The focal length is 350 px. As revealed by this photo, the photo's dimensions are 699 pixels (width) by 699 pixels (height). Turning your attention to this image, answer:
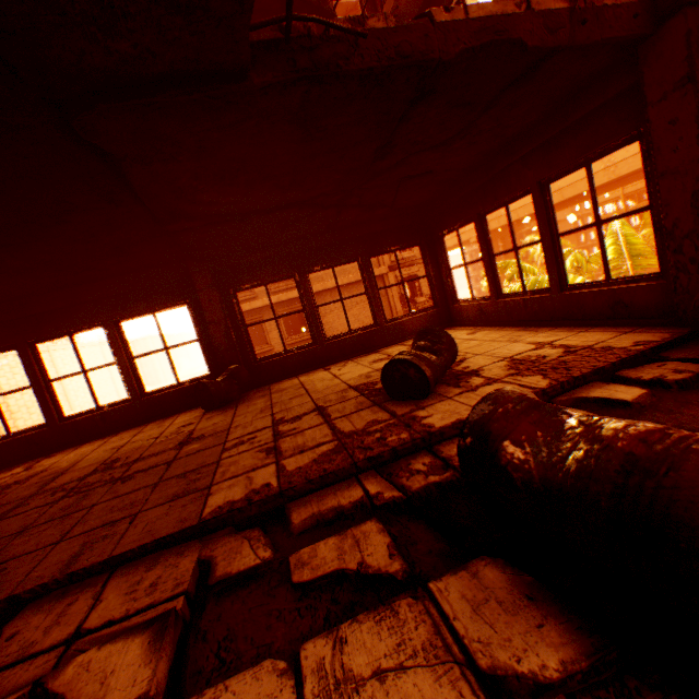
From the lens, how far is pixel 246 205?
431 cm

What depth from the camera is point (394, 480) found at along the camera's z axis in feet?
7.69

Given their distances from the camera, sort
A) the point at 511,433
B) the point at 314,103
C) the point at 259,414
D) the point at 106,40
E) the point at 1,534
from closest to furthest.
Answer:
the point at 511,433, the point at 106,40, the point at 314,103, the point at 1,534, the point at 259,414

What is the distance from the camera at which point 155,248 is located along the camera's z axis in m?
5.15

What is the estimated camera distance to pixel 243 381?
6.29 m

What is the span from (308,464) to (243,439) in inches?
55.3

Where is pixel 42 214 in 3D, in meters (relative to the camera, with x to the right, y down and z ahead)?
(-2.82, -1.24, 3.20)

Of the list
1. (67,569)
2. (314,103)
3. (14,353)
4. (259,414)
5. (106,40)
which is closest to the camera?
(106,40)

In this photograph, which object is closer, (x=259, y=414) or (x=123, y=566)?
(x=123, y=566)

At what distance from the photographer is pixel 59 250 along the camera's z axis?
418 cm

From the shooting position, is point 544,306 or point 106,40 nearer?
point 106,40

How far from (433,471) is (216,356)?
5.53m

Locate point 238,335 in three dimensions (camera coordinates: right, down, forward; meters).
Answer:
(-2.18, -0.27, 6.88)

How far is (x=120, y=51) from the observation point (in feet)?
5.82

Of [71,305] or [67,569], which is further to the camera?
[71,305]

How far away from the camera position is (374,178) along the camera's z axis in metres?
4.58

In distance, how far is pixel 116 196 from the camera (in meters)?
3.25

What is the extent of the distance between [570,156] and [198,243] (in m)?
5.01

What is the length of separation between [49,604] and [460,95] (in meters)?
4.73

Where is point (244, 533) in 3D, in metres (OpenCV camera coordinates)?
(-0.67, 1.17, 2.22)

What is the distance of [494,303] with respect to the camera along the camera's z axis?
634cm

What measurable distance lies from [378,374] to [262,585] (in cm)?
357

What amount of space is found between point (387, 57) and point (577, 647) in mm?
3293
